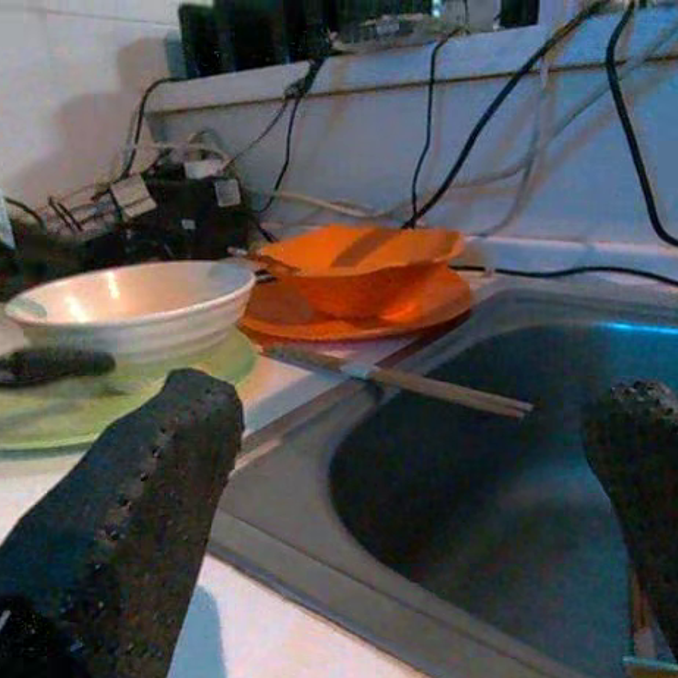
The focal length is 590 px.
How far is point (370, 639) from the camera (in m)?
0.20
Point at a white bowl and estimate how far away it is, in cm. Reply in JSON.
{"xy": [146, 330], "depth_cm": 34.6}
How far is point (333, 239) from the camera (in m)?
0.60
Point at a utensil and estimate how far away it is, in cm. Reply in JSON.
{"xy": [458, 395], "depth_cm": 34.8}
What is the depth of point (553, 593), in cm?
44.7
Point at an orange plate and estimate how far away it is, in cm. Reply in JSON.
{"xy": [279, 314], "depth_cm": 53.7}
